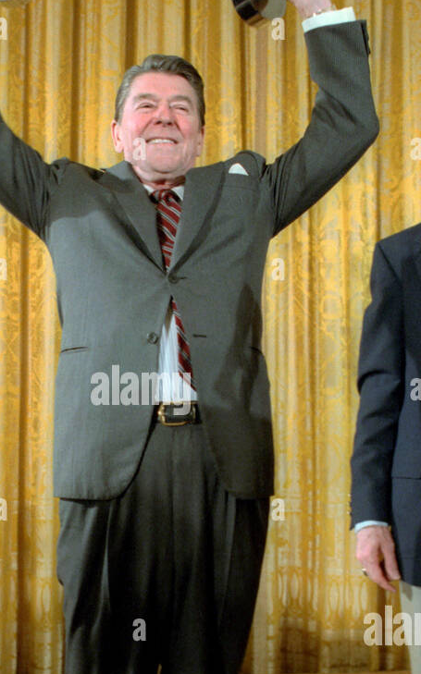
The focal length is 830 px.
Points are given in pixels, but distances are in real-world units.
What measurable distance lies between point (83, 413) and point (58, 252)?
34cm

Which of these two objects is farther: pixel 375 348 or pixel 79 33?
pixel 79 33

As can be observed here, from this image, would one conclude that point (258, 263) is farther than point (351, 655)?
No

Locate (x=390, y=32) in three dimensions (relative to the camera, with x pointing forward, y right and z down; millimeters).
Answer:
(3943, 788, -1331)

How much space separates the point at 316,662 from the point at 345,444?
982 millimetres

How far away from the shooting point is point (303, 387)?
3.72 meters

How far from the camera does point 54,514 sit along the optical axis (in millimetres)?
3464

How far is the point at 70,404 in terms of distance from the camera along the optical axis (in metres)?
1.54

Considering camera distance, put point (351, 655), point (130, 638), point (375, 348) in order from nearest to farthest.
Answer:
point (130, 638), point (375, 348), point (351, 655)

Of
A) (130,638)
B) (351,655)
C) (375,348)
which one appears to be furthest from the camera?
(351,655)

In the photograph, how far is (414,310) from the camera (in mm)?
1821

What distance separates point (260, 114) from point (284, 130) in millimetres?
149

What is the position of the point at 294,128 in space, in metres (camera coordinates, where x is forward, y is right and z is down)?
(3.84, 0.36, -0.90)

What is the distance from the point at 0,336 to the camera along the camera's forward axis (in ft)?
11.4

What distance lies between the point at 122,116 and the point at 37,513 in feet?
7.17

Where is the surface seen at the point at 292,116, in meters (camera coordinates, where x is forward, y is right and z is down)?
(3.83, 0.35, -0.95)

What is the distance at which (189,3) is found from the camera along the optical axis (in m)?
3.80

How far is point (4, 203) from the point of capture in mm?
1671

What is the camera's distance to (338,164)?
66.3 inches

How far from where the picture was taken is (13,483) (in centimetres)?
347

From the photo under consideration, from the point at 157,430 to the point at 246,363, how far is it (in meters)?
0.21

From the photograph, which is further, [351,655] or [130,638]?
[351,655]

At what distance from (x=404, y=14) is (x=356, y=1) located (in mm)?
220
